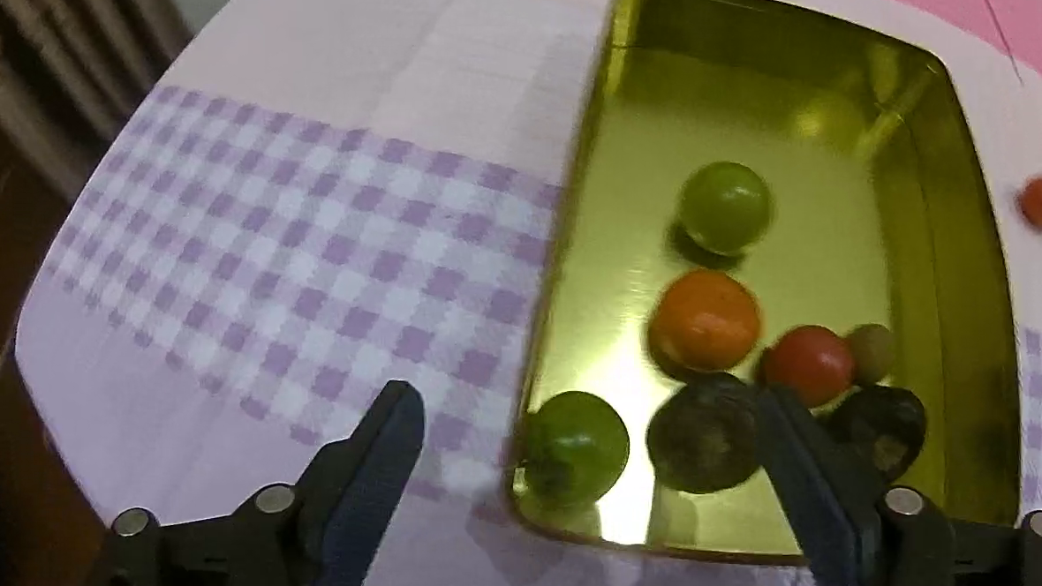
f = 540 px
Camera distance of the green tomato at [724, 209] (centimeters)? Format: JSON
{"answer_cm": 19.7}
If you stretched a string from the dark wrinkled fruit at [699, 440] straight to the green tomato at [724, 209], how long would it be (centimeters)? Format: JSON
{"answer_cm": 8.4}
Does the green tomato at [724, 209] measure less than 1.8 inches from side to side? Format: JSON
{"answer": true}
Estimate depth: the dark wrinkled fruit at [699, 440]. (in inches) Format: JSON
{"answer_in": 6.4}
